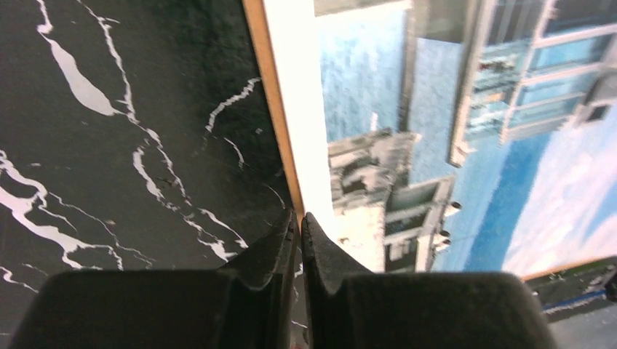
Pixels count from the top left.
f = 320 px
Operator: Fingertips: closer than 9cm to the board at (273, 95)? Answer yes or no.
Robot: yes
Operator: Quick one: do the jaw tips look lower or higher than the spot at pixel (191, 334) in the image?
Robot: higher
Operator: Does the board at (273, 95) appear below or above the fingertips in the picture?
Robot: above
